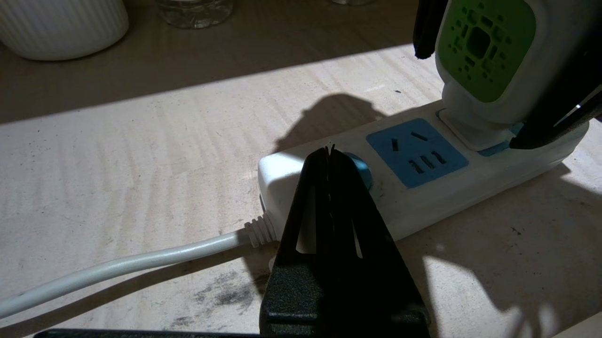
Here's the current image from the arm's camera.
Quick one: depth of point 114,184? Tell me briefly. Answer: 152 millimetres or so.
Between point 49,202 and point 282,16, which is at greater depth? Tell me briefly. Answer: Point 282,16 is the farther one.
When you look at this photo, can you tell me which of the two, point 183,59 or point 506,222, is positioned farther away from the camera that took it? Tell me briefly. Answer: The more distant is point 183,59.
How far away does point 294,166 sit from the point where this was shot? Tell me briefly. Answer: Close to 126 millimetres.
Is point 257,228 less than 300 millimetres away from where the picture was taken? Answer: yes
